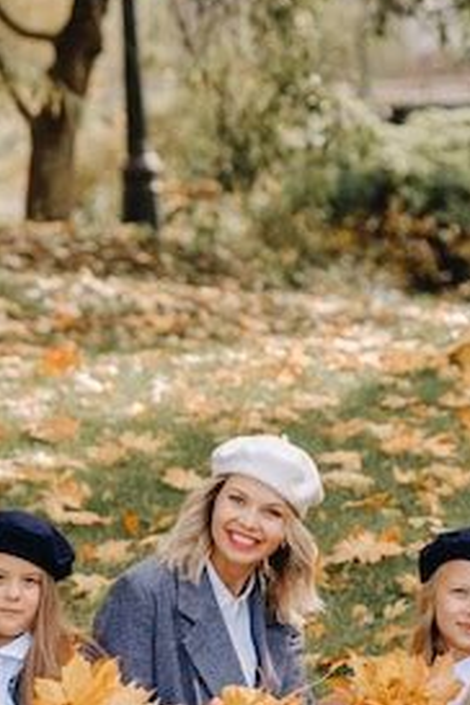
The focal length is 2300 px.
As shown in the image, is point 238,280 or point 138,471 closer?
point 138,471

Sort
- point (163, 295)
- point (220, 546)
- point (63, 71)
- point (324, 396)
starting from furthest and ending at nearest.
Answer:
point (63, 71)
point (163, 295)
point (324, 396)
point (220, 546)

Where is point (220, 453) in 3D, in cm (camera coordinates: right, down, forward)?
(-3, 21, 489)

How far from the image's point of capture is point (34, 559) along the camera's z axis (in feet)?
15.5

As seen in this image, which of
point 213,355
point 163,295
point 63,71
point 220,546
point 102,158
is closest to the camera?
point 220,546

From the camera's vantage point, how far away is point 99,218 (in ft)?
68.3

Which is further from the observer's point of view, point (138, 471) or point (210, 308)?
point (210, 308)

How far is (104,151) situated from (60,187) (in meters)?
4.61

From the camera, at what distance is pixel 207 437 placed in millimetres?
8695

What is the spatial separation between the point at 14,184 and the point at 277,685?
21294 millimetres

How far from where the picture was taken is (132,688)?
4.47 m

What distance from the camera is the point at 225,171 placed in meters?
16.5

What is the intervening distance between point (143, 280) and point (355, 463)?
7332 mm

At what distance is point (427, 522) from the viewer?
297 inches

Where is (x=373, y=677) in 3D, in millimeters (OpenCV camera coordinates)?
(258, 607, 4315)

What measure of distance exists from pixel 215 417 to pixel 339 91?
818 centimetres

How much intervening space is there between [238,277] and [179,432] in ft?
24.8

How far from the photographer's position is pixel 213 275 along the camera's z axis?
16.3 metres

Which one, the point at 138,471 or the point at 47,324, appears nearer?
the point at 138,471

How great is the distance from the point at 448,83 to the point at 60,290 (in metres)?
26.0

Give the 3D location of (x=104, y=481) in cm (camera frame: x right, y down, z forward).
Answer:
(-46, 45, 813)

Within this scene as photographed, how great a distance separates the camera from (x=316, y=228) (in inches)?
740

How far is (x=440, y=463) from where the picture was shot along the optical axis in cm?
830
